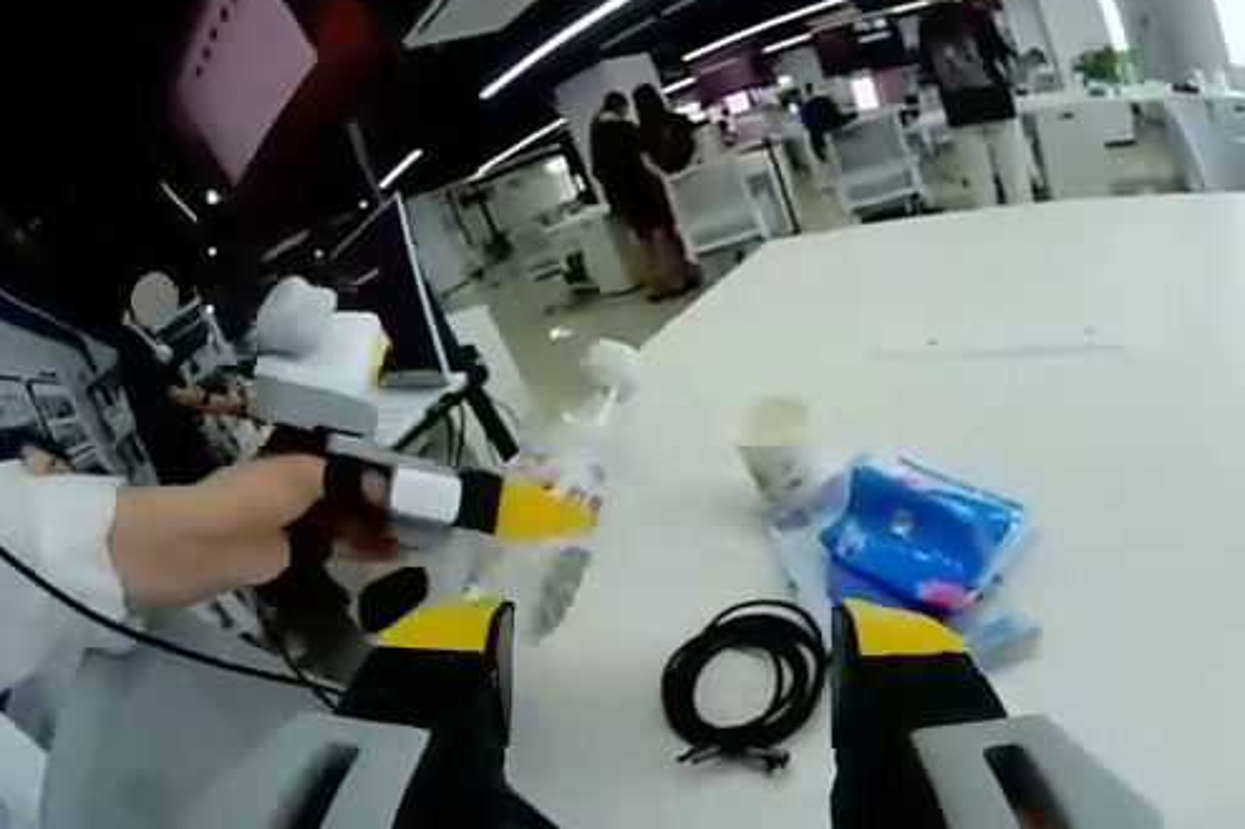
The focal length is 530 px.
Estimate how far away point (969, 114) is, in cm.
211.4
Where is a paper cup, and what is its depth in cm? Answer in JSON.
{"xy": [772, 442], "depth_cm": 43.2}
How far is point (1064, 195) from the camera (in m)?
2.25
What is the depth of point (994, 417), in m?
0.42
